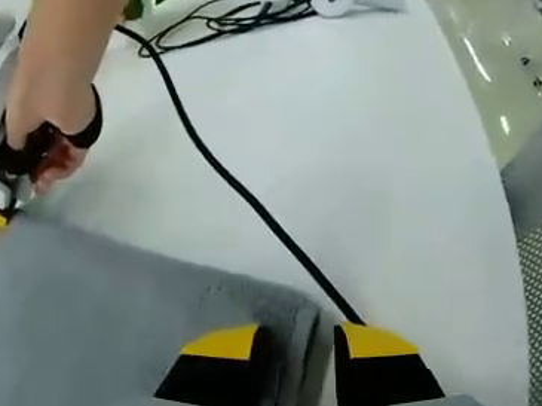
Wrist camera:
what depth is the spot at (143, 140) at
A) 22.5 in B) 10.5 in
B
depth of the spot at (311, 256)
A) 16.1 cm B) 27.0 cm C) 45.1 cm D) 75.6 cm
A
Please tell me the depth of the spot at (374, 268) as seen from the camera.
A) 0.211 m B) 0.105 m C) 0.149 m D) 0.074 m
C
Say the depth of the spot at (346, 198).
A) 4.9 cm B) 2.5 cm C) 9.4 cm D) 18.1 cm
D
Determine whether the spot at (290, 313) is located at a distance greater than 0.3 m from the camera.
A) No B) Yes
A
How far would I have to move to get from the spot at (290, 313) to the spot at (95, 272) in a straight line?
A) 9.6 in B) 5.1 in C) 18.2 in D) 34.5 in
B
